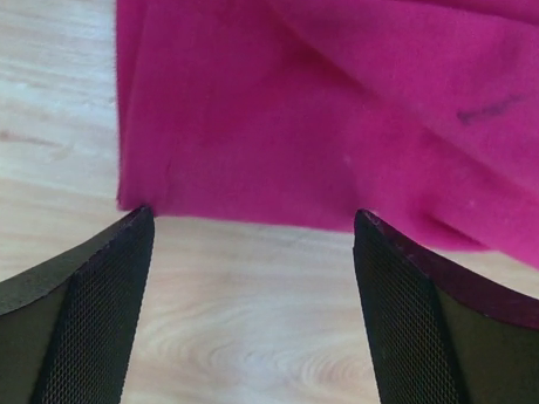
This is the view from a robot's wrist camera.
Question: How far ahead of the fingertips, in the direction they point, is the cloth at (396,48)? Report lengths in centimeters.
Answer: 4 cm

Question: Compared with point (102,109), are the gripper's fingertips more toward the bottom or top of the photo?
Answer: Bottom

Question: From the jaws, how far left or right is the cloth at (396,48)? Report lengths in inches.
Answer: Right: 2 in

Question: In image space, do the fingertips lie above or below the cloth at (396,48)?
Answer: Below

